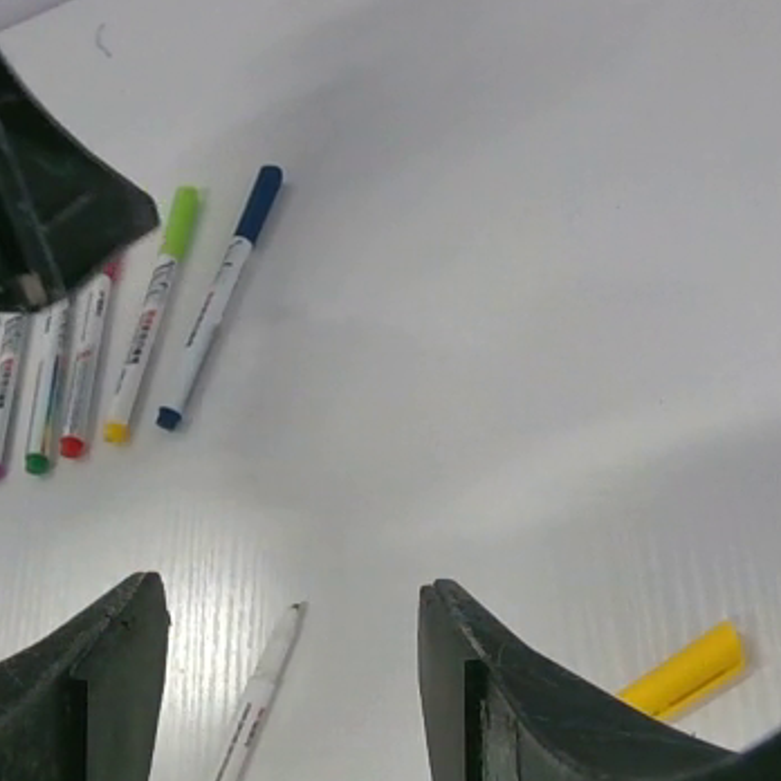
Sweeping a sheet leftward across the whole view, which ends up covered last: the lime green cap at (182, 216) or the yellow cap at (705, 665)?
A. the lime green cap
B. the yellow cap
A. the lime green cap
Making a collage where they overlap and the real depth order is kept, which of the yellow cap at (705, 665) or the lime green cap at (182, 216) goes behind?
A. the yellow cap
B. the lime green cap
B. the lime green cap
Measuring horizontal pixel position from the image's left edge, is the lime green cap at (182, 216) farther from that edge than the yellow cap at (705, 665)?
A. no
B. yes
A. no
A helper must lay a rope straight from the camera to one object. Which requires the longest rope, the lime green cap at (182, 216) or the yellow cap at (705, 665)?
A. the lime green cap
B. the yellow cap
A. the lime green cap
